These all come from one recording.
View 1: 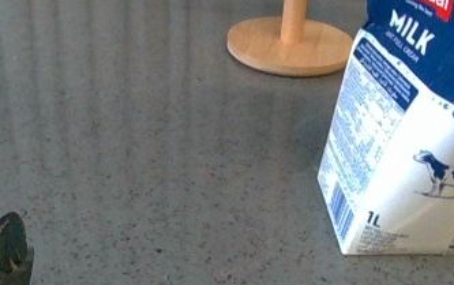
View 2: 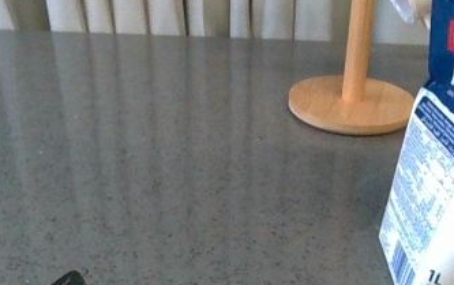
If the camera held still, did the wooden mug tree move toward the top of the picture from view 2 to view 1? yes
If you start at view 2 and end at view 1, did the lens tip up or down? down
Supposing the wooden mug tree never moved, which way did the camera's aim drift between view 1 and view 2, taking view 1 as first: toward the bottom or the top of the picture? the top
